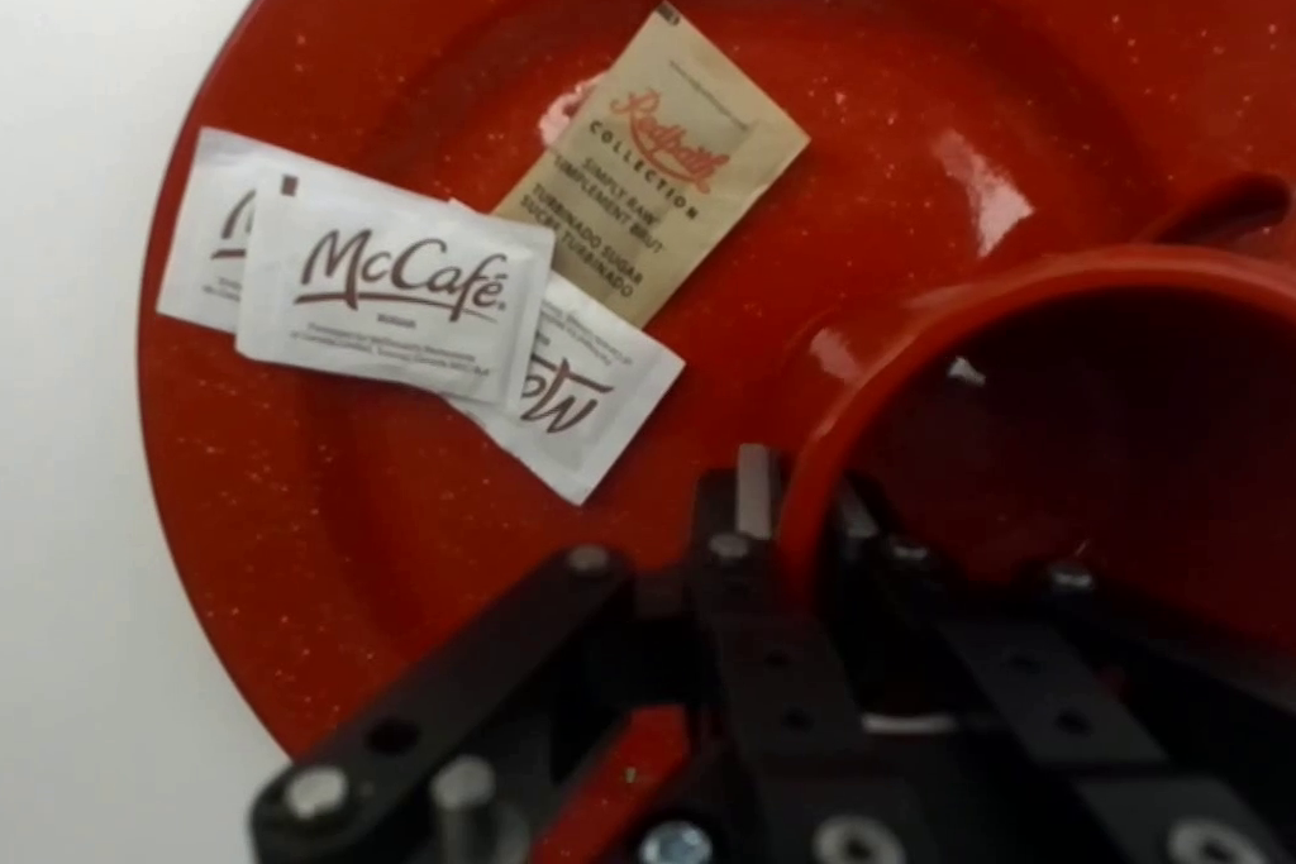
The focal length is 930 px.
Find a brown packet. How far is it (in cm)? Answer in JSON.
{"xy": [677, 144], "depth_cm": 20.0}
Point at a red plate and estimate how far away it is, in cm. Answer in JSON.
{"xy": [1025, 94], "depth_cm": 19.5}
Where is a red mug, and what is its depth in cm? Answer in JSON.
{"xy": [1127, 406], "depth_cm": 20.4}
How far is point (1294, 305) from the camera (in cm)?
12.3
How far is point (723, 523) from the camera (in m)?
0.147
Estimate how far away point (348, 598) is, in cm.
22.1
